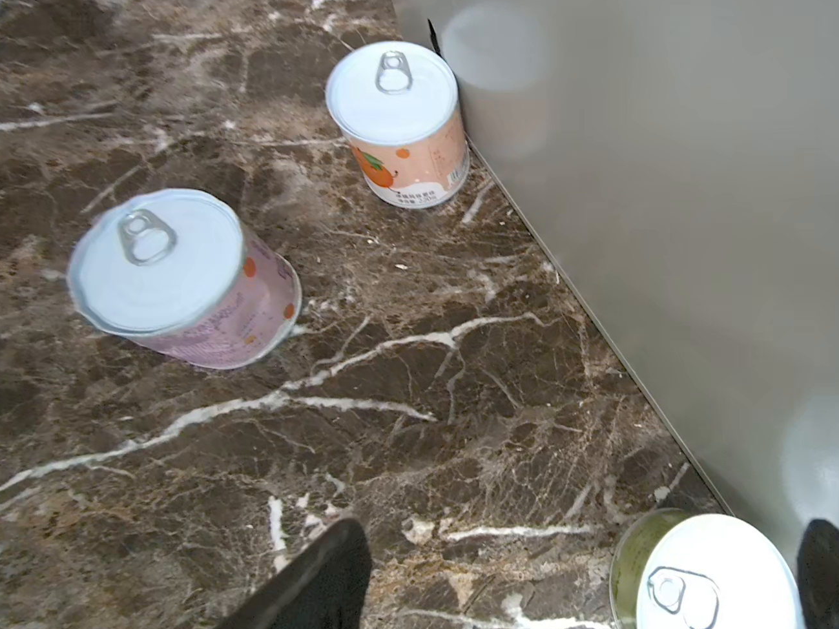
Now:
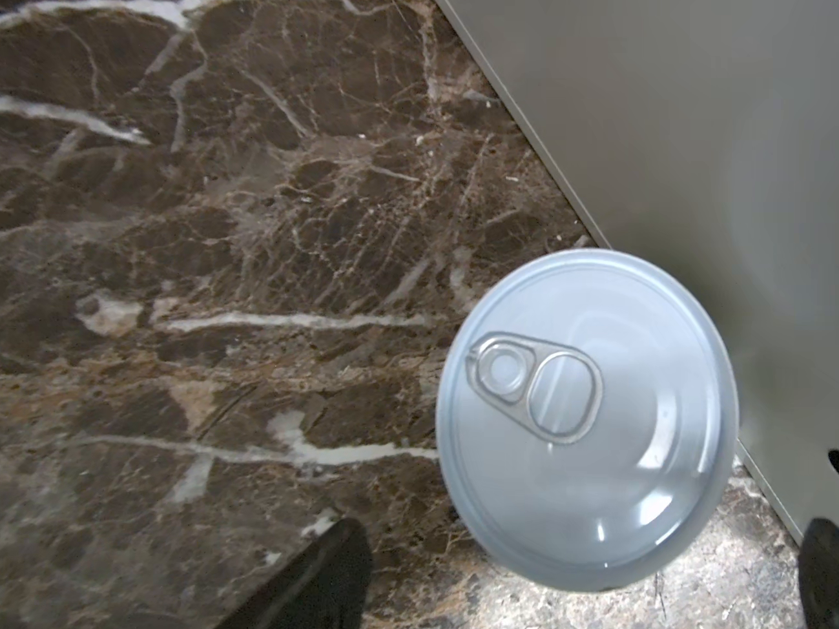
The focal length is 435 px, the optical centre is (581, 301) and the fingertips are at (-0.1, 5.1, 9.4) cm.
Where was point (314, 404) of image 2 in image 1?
[528, 589]
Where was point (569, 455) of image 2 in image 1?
out of view
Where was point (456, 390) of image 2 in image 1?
[642, 603]
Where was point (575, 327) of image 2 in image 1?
[707, 564]
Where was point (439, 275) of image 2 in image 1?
[597, 496]
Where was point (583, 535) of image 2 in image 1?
out of view
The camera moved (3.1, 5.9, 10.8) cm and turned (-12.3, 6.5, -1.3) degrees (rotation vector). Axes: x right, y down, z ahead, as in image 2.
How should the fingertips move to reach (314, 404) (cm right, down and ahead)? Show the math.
In image 1: (528, 589)
Lens distortion: small
With the camera's turn undone = (528, 589) rotated by (12.3, -6.5, 1.3) degrees = (480, 472)
Shift in x = 480 − 314 = 166 px
Pixels from centre = 480 − 581 = -101 px
Depth = (focal length × move right − pixels from centre × move ahead) / shift = (435 × 3.1 − (-101) × 10.8) / 166 = (1348.5 − (-1090.8)) / 166 = 2439.3 / 166 = 14.7 cm
Right of the camera ≈ -9.0 cm
Down from the camera ≈ 3.3 cm
Offset = (right, down, depth) − fingertips = (-9.0, 3.3, 14.7) − (-0.1, 5.1, 9.4) = (-8.9, -1.8, 5.3) cm
Is that point where the fingertips would close? no
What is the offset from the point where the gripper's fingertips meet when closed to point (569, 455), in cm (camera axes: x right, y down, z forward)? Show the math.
In image 1: out of view, so can't triangulate
Estimated depth ≈ 10.2 cm
Right of the camera ≈ -0.3 cm
Down from the camera ≈ 3.4 cm
Offset = (right, down, depth) − fingertips = (-0.3, 3.4, 10.2) − (-0.1, 5.1, 9.4) = (-0.2, -1.7, 0.8) cm
Is that point where the fingertips would close? maybe
